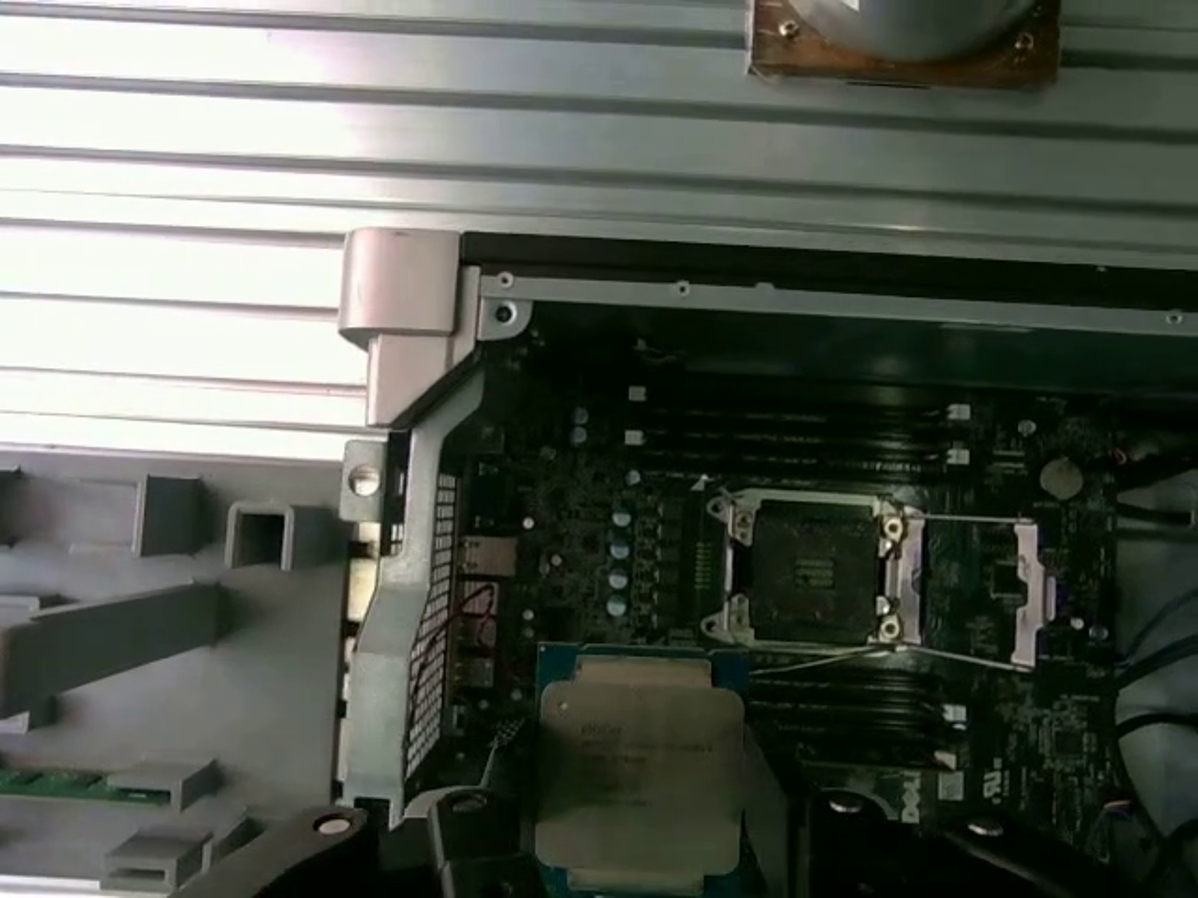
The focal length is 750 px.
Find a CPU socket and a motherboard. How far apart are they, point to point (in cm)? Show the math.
CPU socket: at (820, 565), depth ≈ 34.7 cm
Motherboard: at (901, 550), depth ≈ 34.2 cm
Offset in the image plane ≈ 3.7 cm
Depth offset = 34.7 - 34.2 = 0.5 cm
Distance = sqrt(offset in the image plane^2 + depth offset^2) = sqrt(3.7^2 + 0.5^2) = 3.7 cm
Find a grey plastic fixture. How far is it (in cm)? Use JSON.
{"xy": [888, 28], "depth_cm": 36.0}
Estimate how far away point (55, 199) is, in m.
0.393
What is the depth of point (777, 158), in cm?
38.3
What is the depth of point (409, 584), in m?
0.217
